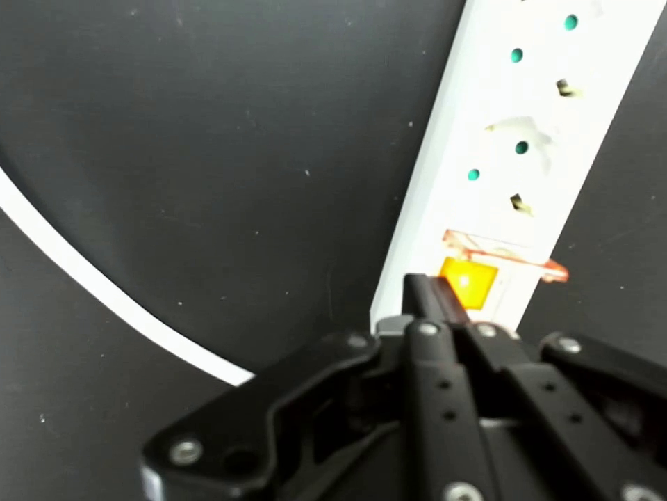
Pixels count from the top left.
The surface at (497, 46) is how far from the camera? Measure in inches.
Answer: That's 6.6 in.
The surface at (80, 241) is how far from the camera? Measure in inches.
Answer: That's 8.7 in.
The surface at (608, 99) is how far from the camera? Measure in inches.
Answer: That's 6.7 in.
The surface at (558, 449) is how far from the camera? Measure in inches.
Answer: That's 3.2 in.
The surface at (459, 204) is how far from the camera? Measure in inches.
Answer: That's 7.4 in.
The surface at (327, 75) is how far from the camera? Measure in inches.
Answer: That's 7.6 in.
